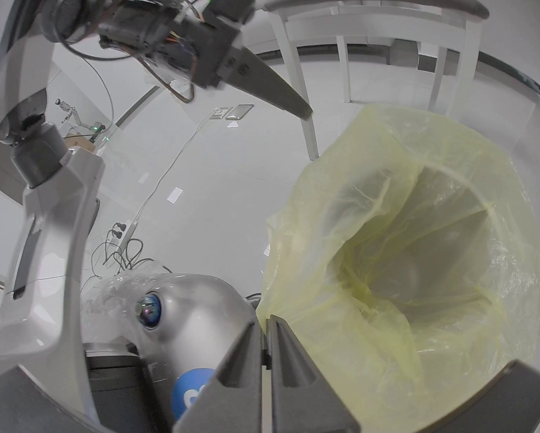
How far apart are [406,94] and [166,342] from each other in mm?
1083

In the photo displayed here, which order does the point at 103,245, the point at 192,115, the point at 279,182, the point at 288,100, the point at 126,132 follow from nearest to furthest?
the point at 288,100
the point at 279,182
the point at 103,245
the point at 192,115
the point at 126,132

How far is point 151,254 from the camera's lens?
0.613 meters

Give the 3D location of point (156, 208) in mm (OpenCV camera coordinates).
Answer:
(-515, -39, 735)

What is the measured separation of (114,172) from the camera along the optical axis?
48.48 inches

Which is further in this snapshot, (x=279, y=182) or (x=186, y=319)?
(x=279, y=182)

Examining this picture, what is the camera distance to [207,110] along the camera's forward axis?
1067mm

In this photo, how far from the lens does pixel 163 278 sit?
0.234m

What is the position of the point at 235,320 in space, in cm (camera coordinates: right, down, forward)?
(-3.8, 11.7, 18.2)

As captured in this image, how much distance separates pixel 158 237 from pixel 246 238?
39.9cm

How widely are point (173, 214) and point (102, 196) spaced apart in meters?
1.058

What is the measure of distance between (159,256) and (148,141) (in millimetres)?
1130

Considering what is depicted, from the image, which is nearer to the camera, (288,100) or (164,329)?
(288,100)

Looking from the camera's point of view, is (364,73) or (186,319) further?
(364,73)

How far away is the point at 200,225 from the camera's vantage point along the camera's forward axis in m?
0.595

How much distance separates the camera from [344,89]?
2.039ft

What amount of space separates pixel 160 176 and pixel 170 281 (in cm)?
83.3

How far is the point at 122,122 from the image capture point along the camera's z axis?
239.1 centimetres

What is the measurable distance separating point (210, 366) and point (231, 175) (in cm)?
60.6

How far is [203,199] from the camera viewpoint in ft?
2.140

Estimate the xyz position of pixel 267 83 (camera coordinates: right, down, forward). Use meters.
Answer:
(-0.001, -0.093, 0.111)

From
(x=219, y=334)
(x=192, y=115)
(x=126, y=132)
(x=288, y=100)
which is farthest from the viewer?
(x=126, y=132)

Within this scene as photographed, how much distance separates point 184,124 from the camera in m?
1.088
